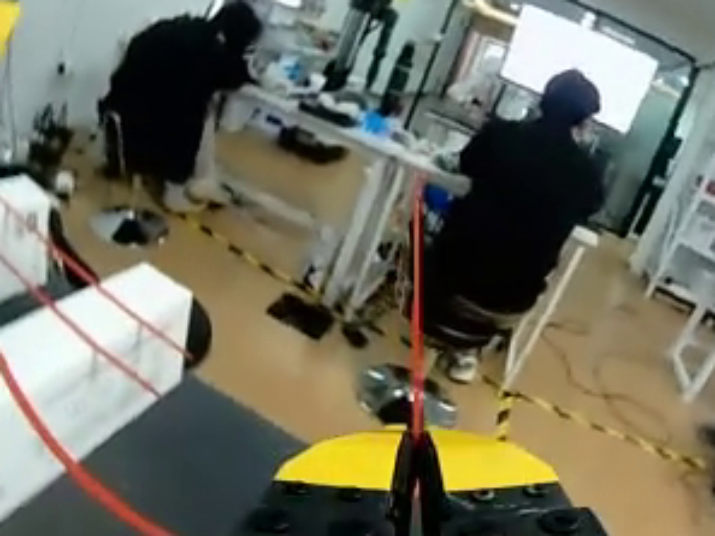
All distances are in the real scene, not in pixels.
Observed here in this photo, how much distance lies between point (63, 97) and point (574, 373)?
10.635ft

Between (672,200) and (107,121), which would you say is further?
(672,200)

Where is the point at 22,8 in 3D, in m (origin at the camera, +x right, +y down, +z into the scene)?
(-1.811, -1.265, 1.974)

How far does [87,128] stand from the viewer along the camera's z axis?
2.864m

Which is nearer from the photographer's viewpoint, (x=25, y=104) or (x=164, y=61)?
(x=164, y=61)

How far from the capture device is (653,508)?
5.058ft

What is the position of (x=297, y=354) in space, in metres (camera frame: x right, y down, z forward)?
(-0.222, 0.317, 1.833)

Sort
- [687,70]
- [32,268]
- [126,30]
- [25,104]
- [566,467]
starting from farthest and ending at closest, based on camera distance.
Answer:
[687,70] > [126,30] > [25,104] > [566,467] > [32,268]

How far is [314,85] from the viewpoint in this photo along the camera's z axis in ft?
6.754

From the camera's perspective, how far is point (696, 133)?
12.050 ft

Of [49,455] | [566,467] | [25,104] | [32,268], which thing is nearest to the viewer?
[49,455]

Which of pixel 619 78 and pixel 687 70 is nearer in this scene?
pixel 619 78

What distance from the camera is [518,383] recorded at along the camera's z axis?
2096 millimetres

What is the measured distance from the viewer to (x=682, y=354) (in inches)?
114.09

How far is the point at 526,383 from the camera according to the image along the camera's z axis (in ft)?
6.946

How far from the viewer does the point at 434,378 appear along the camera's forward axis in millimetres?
1965

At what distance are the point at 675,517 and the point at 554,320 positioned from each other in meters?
1.447

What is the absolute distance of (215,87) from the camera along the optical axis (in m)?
1.816

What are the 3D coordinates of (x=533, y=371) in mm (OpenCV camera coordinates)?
(798, 493, 2220)

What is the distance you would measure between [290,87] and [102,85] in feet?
5.624

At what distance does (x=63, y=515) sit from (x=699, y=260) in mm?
4699

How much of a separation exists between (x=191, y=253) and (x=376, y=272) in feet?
2.840

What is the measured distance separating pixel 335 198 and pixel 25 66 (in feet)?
7.077
